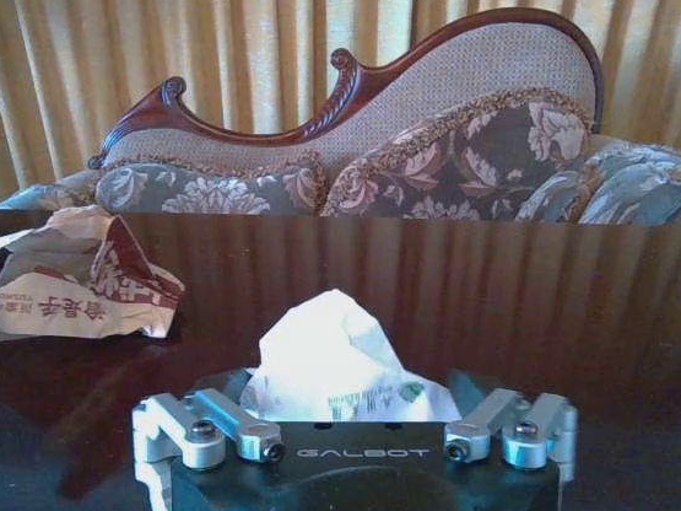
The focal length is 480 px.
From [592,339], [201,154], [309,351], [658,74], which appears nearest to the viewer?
[309,351]

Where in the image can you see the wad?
(335, 365)

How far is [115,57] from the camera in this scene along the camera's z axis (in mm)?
2091

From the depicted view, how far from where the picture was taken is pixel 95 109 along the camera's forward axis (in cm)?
219.3

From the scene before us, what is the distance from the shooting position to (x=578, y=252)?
0.403 meters

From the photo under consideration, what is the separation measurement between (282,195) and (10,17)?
164.4 centimetres

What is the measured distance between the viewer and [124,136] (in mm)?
1628

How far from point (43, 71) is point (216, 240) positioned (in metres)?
2.238

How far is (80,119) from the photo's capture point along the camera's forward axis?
221.3cm

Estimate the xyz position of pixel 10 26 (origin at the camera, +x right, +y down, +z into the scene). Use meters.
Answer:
(-1.445, -1.003, 2.057)

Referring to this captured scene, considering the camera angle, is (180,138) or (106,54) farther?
(106,54)

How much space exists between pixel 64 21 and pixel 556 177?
208.6 cm

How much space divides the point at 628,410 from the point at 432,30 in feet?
6.652

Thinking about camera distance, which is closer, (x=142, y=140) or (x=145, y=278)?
(x=145, y=278)

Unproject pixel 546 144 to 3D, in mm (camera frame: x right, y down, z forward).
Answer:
(544, -294, 1291)

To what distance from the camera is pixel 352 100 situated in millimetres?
1584

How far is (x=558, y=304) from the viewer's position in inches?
12.43

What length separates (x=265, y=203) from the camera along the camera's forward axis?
1.427 metres
